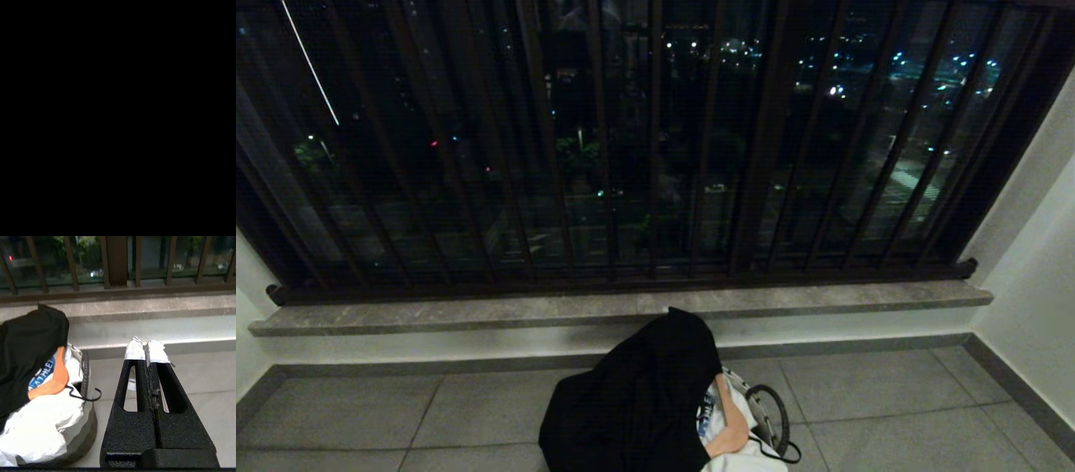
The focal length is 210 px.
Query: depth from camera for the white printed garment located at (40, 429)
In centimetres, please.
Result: roughly 43.0 cm
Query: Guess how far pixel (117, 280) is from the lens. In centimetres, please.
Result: roughly 88.0 cm
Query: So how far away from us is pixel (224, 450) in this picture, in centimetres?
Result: roughly 72.4 cm
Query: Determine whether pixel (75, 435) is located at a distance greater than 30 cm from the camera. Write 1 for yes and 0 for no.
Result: 1
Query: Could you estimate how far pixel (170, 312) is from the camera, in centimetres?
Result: roughly 85.7 cm
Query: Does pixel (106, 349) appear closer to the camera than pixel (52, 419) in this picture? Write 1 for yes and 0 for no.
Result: 0
